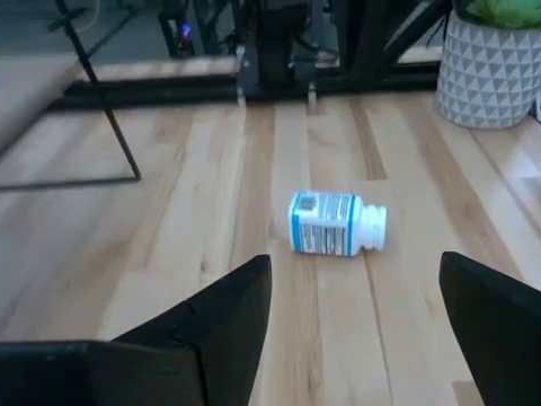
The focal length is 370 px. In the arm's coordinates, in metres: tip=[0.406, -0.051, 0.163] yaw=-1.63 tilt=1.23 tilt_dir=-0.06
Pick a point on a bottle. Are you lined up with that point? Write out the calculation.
Bottle: at (336, 226)
Going straight down, the gripper lands: below the image
Gap right in the image ≈ 0.000 m
Gap up in the image ≈ 0.154 m
Image right, in the arm's axes = (cos(yaw), sin(yaw)) = (cos(-1.63), sin(-1.63)) = (-0.059, -0.998)
Image up, in the arm's axes = (-sin(yaw), cos(yaw)) = (0.998, -0.059)
Move = gap right × image right + gap up × image up = 0.000 × (-0.059, -0.998) + 0.154 × (0.998, -0.059) = (0.154, -0.009) m
Goal = tip + move = (0.406, -0.051) + (0.154, -0.009) = (0.560, -0.060) m
Distance to move = √(0.154² + (-0.009)²) = 0.154 m
Lined up (within 0.02 m)? 0.154 ≥ 0.02, so no
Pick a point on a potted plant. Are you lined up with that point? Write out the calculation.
Potted plant: at (502, 32)
Going straight down, the gripper lands: below the image
Gap right in the image ≈ 0.192 m
Gap up in the image ≈ 0.365 m
Image right, in the arm's axes = (cos(yaw), sin(yaw)) = (cos(-1.63), sin(-1.63)) = (-0.059, -0.998)
Image up, in the arm's axes = (-sin(yaw), cos(yaw)) = (0.998, -0.059)
Move = gap right × image right + gap up × image up = 0.192 × (-0.059, -0.998) + 0.365 × (0.998, -0.059) = (0.353, -0.213) m
Goal = tip + move = (0.406, -0.051) + (0.353, -0.213) = (0.759, -0.264) m
Distance to move = √(0.353² + (-0.213)²) = 0.412 m
Lined up (within 0.02 m)? 0.412 ≥ 0.02, so no
